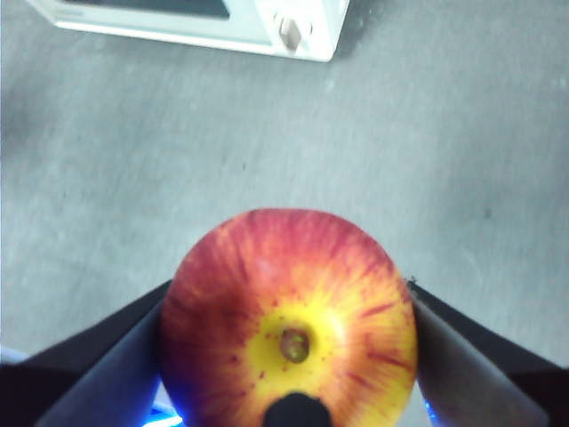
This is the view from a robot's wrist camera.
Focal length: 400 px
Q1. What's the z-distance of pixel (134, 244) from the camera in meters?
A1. 0.440 m.

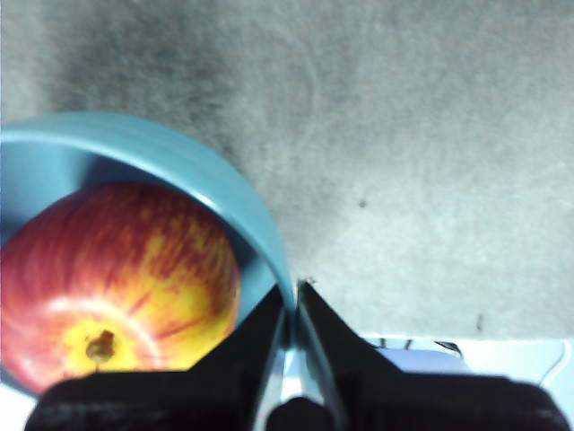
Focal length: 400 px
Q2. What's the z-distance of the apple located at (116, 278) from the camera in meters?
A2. 0.105 m.

